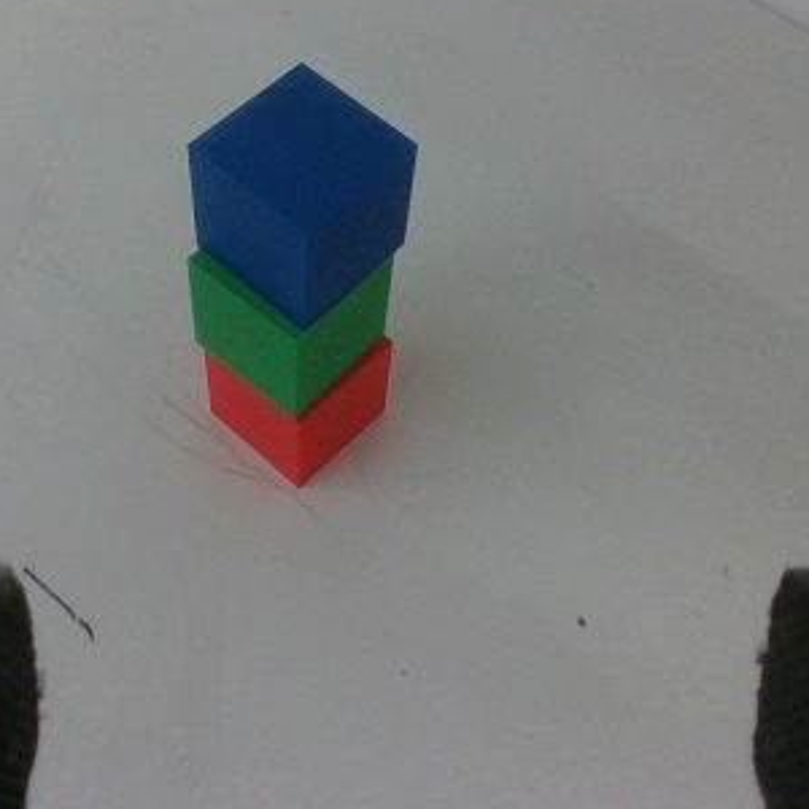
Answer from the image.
Taking depth into account, what's the distance between the blue cube seen at <300, 163> and the green cube seen at <281, 354>? 7.3cm
width check, the blue cube seen at <300, 163> vs 3cm: is it wider
(Y/N) Y
How far is the green cube seen at <281, 354> from where the picture was taken? 40.8cm
Give me the depth of the blue cube seen at <300, 163>. 36.5cm
